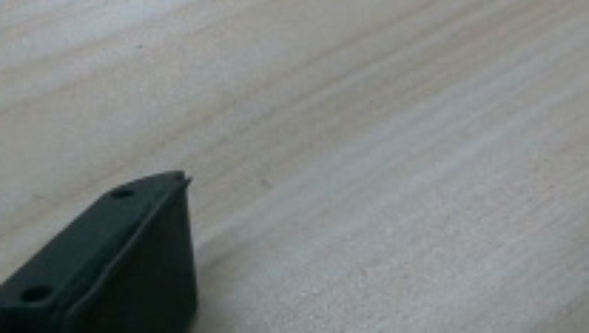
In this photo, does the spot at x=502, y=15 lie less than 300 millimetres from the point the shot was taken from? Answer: Yes.
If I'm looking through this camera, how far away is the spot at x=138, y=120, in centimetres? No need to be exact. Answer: 13 centimetres.
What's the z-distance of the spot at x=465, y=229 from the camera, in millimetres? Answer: 109 millimetres.
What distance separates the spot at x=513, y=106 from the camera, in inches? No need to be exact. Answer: 5 inches.
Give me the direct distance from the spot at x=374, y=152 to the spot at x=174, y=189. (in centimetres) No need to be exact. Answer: 5 centimetres.
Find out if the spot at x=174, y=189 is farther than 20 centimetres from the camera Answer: No.
